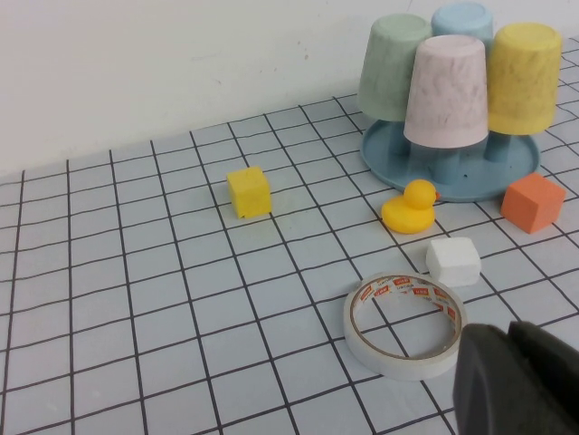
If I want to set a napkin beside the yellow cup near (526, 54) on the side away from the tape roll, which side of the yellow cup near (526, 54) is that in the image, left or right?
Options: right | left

right

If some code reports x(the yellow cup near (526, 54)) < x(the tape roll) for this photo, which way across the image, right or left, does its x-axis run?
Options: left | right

left

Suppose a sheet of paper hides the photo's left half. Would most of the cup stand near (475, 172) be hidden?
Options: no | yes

no

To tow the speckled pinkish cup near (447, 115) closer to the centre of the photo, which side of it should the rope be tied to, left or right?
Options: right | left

left

